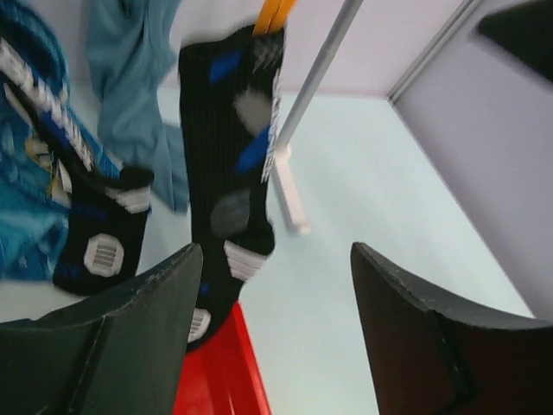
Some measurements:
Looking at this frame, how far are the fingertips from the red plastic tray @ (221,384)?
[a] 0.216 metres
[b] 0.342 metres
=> b
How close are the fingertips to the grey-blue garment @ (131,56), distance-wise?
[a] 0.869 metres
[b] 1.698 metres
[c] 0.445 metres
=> c
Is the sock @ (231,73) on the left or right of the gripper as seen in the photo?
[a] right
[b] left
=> b
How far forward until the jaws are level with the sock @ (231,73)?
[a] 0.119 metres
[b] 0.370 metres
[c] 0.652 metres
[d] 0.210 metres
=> a
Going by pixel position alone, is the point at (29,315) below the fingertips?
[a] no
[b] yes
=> b
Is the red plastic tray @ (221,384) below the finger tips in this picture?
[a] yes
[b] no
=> a
